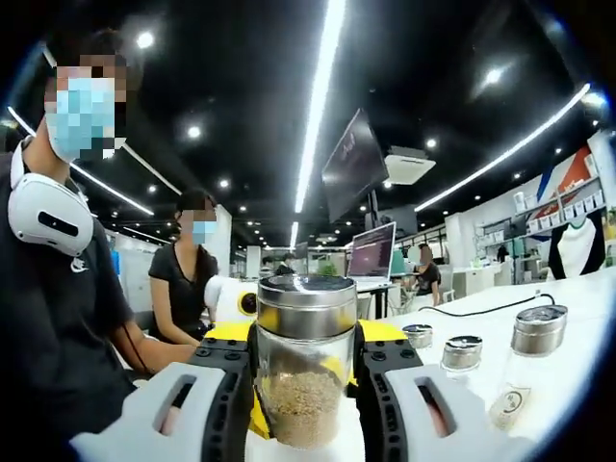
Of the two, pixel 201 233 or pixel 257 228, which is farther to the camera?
pixel 257 228

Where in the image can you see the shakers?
(527, 372)

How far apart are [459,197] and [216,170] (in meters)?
5.863

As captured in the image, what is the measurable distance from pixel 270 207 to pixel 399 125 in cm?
378.5

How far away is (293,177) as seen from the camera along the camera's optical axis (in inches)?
156.16

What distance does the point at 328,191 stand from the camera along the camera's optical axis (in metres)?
1.173

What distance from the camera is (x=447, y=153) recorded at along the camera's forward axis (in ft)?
9.483

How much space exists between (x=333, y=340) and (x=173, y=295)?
2.602ft

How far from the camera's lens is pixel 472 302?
555 millimetres

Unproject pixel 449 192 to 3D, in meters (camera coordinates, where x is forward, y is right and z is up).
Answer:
(3.578, 3.108, 0.845)

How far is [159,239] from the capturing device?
17.087ft

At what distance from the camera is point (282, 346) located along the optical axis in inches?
3.22

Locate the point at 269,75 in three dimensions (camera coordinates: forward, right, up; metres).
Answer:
(1.752, -0.403, 1.729)

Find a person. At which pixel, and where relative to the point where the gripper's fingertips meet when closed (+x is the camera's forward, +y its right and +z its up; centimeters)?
[188,288], offset (55.7, -47.8, -17.2)

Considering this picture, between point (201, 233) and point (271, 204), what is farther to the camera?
point (271, 204)

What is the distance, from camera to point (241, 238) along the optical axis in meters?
5.998

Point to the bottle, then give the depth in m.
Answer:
(304, 356), 0.080 m

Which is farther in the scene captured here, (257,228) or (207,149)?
(257,228)

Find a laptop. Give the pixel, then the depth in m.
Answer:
[373,255], 0.835 m

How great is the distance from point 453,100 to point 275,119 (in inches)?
99.14

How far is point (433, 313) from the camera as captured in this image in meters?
0.563
